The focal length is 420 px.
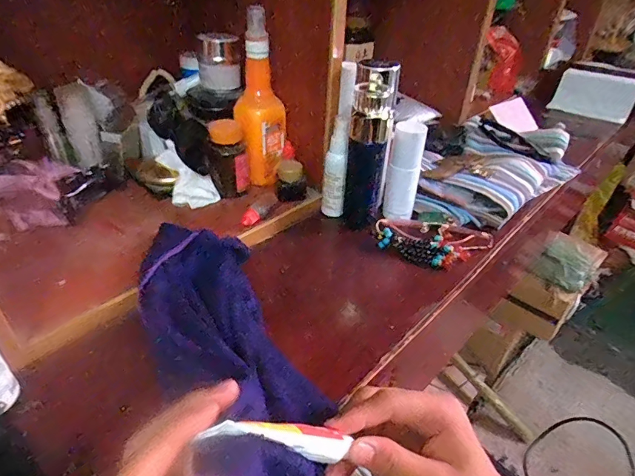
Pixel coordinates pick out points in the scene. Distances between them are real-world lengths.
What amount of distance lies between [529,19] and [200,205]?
0.81 meters

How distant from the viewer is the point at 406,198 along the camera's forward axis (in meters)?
0.51

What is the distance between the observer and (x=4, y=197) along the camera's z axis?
0.44 metres

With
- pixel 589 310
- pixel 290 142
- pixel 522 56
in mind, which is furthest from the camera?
pixel 589 310

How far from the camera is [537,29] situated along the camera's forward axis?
81.9 centimetres

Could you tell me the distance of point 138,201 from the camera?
50.8 centimetres

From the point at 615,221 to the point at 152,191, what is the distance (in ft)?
4.82

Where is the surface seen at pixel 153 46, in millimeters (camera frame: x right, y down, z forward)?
(-210, -244, 534)

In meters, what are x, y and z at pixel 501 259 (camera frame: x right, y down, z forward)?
(0.446, 0.052, 1.011)

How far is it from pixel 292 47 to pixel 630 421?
132.8 centimetres

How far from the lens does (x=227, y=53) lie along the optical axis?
20.24 inches

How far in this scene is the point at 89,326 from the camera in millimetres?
361

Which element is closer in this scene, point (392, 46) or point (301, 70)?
point (301, 70)

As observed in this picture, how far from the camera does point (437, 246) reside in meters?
0.48

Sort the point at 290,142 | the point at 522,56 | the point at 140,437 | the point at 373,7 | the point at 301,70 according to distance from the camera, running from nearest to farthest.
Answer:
the point at 140,437 → the point at 301,70 → the point at 290,142 → the point at 373,7 → the point at 522,56

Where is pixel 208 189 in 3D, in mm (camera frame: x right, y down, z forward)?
(-134, -59, 513)

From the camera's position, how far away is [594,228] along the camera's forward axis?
139.6 cm

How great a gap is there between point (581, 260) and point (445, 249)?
675mm

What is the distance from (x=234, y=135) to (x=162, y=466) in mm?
404

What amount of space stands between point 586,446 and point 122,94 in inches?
48.93

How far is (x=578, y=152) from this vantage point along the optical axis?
0.90 m

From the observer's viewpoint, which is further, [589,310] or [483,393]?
[589,310]

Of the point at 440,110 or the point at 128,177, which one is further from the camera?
the point at 440,110
